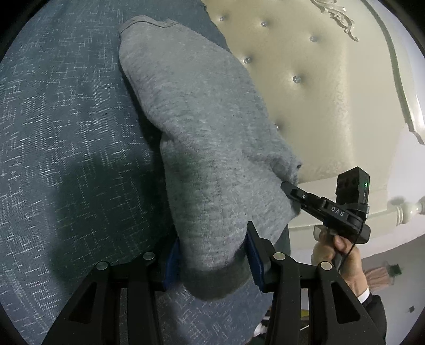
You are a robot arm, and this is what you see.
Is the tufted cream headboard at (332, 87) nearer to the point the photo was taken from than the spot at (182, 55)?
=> No.
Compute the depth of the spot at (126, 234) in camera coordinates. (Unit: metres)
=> 0.101 metres.
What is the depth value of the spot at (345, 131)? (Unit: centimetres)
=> Somewhere near 26.6 centimetres.
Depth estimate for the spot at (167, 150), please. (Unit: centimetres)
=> The camera is 10.3 centimetres from the spot at (167, 150).
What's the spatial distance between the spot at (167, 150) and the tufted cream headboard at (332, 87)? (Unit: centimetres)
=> Just about 38.3 centimetres.
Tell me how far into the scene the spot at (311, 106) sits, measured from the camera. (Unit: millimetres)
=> It's 292 millimetres away.
